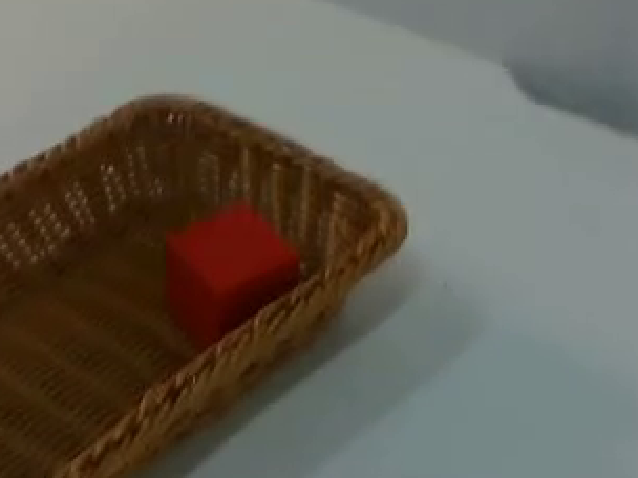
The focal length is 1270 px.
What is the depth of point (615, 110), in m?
0.82
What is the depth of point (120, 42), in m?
0.90
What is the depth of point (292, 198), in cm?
67.8
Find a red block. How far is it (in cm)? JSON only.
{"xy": [231, 263], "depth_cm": 60.6}
